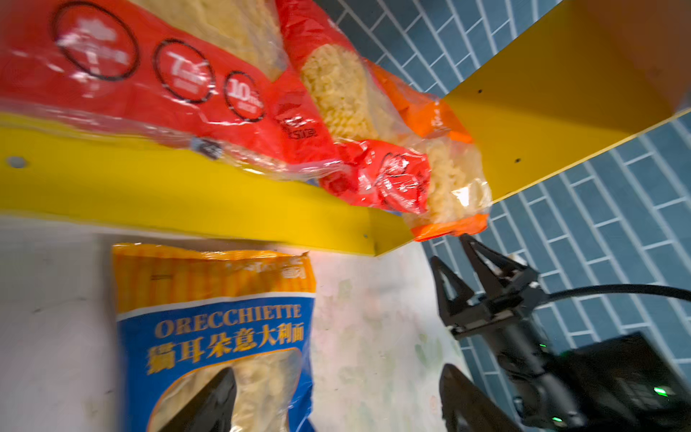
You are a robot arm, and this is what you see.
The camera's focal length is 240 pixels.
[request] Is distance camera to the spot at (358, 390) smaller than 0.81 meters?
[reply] Yes.
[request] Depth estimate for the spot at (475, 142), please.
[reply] ~38.1 centimeters.
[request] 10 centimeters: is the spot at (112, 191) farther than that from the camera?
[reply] Yes.
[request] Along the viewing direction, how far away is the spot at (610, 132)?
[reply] ~28.1 centimeters.
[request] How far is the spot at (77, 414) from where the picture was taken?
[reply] ~16.5 centimeters.
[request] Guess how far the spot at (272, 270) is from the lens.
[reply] ~24.9 centimeters.
